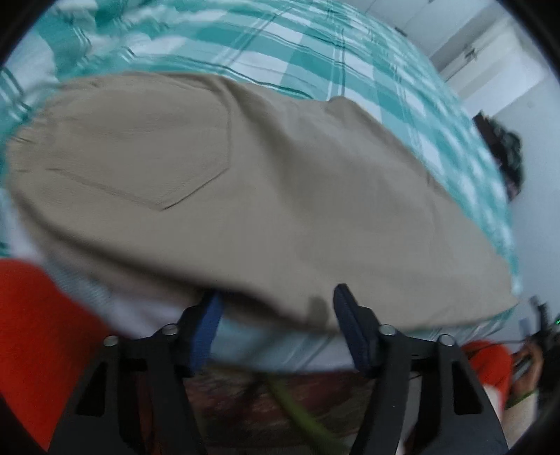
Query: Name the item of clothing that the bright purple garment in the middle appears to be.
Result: The garment is khaki, not purple; it looks like pants.
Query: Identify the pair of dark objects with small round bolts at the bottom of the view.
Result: Gripper fingers
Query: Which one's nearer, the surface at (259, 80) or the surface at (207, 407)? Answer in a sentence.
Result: Between the surface at (259, 80) and the surface at (207, 407), the lens is nearest to the surface at (259, 80).
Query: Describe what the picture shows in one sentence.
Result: A folded piece of khaki clothing lies on a green-and-white patterned cloth surface, with two dark gripper fingers in front of it and blurry red and floral fabric at the edges.
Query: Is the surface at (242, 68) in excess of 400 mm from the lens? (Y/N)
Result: N
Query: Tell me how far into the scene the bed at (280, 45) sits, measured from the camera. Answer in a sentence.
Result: The distance between the lens and the bed at (280, 45) is 269 mm.
